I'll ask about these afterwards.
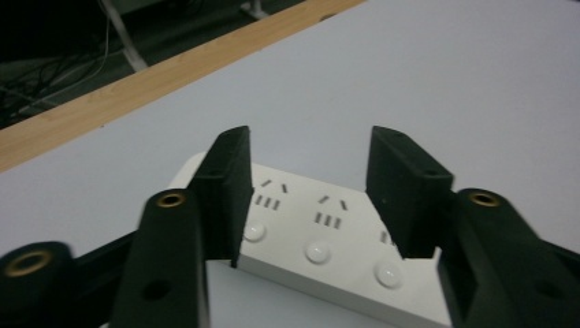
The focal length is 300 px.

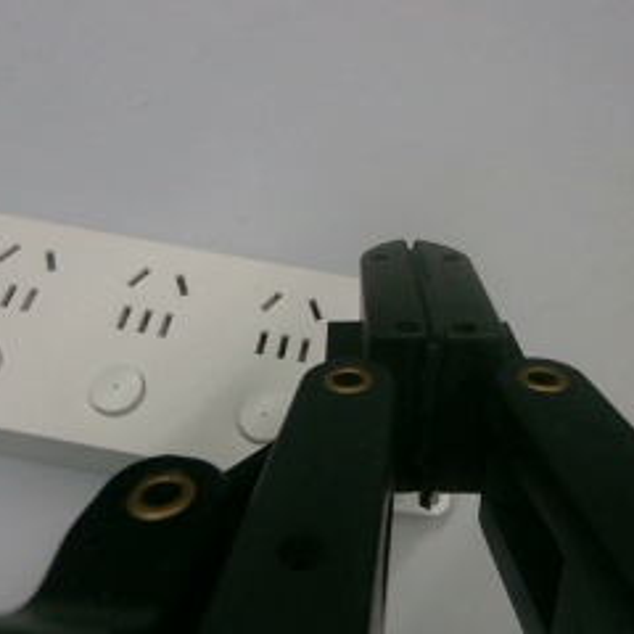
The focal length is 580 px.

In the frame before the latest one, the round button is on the right.
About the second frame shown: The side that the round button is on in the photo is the left.
